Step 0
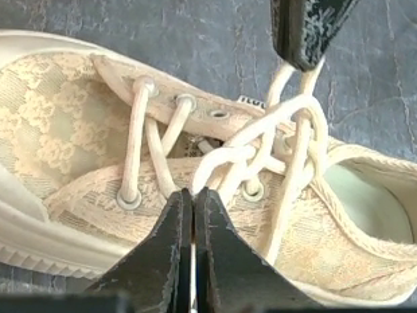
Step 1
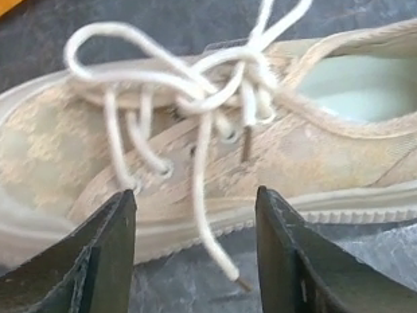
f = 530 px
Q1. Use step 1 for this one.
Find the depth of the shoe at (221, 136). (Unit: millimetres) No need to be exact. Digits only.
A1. 207

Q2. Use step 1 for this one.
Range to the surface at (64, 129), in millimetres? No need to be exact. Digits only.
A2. 247

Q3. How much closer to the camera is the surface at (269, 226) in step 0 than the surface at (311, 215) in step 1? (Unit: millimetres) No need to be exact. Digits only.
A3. 44

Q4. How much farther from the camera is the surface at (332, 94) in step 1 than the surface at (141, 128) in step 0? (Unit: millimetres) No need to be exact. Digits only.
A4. 39

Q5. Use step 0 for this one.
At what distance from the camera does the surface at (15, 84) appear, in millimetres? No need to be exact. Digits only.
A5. 195

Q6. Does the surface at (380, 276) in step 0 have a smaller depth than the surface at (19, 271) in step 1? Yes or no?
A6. No.

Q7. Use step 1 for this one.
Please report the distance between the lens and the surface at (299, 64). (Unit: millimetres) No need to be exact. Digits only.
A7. 213

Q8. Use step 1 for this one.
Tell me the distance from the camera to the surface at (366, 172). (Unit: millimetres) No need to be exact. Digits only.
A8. 207

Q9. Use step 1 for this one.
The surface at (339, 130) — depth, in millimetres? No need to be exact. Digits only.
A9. 196

